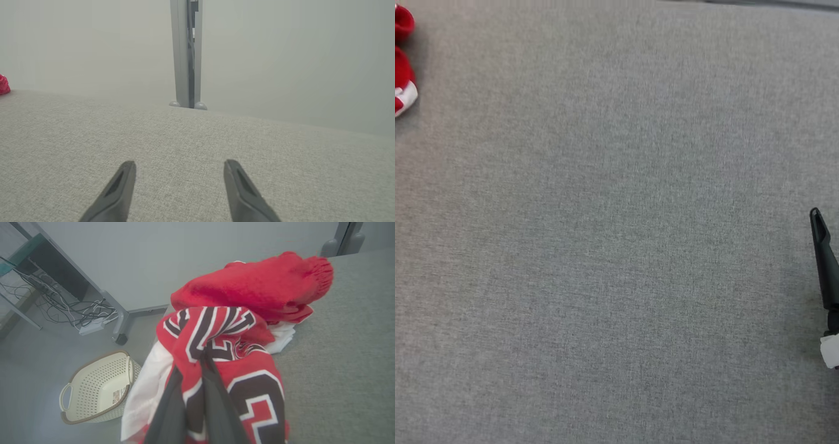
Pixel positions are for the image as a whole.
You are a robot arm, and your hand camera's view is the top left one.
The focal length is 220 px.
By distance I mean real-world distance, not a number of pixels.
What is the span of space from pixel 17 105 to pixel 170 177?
1.027 ft

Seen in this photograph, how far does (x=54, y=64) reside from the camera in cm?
67.7

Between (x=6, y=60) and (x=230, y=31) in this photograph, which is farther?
(x=6, y=60)

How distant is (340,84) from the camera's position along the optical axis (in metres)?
0.50

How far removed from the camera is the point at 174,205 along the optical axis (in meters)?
0.15

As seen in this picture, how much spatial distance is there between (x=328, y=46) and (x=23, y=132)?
1.795ft

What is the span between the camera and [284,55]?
50.6 centimetres

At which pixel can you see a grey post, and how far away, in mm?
(185, 37), 553 mm

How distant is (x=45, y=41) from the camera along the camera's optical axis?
642mm

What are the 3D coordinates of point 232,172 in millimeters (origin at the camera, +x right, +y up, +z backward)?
(15, -26, -93)

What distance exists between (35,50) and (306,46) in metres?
0.76

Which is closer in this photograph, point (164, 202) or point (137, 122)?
point (164, 202)

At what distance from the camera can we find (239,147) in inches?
9.00

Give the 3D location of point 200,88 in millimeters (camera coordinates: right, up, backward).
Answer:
(6, 61, -609)

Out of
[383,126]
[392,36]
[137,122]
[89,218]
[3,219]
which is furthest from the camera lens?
[383,126]

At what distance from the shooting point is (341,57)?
47.5 cm

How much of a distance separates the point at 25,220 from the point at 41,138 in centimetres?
12.1

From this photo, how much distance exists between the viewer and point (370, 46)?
451 mm
